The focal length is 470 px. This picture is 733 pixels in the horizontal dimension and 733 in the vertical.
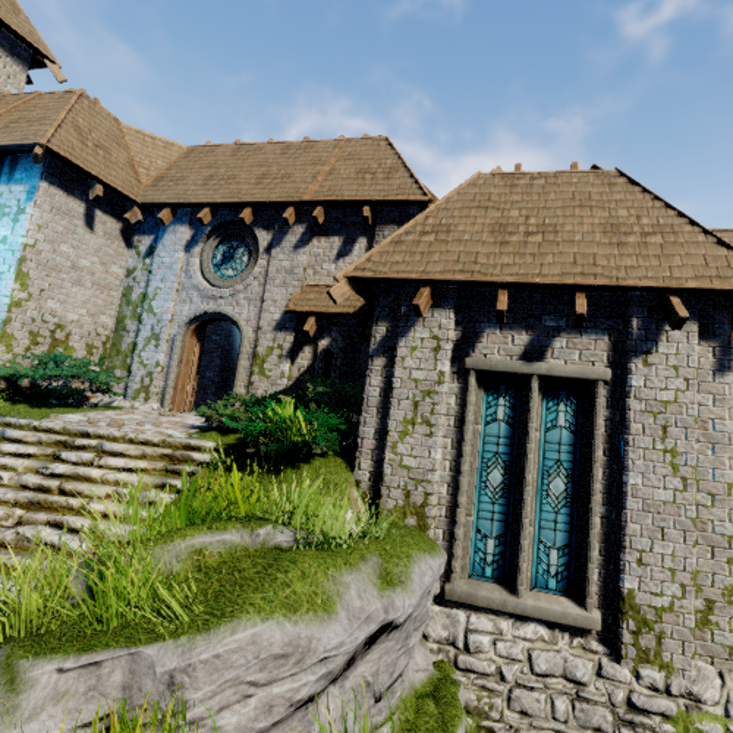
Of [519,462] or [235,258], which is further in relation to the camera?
[235,258]

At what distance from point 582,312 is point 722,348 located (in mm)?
2286

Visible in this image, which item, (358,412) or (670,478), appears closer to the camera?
(670,478)

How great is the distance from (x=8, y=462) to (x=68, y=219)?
709 centimetres

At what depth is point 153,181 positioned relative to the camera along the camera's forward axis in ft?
49.9

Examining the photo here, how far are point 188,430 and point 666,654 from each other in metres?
9.45

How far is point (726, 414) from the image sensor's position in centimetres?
681

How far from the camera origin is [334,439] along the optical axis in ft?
27.3

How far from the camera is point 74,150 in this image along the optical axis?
12520 mm

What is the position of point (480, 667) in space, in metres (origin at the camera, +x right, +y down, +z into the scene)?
(1.69, 4.39, 6.97)

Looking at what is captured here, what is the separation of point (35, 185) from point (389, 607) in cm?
1302

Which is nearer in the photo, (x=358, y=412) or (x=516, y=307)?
(x=516, y=307)

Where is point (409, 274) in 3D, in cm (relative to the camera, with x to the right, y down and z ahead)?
(79, -164, 818)

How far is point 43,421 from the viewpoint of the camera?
10.2m

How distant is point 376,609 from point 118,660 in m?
2.18

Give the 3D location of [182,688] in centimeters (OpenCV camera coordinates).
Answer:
(-126, 223, 349)

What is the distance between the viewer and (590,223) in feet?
27.2

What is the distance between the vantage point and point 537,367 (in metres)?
7.64

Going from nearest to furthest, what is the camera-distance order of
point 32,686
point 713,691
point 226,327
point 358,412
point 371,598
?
point 32,686, point 371,598, point 713,691, point 358,412, point 226,327

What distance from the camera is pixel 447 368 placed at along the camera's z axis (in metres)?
8.06

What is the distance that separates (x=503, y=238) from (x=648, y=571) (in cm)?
587

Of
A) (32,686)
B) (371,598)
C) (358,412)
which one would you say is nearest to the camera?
(32,686)

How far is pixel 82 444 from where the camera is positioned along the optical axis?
9193 millimetres
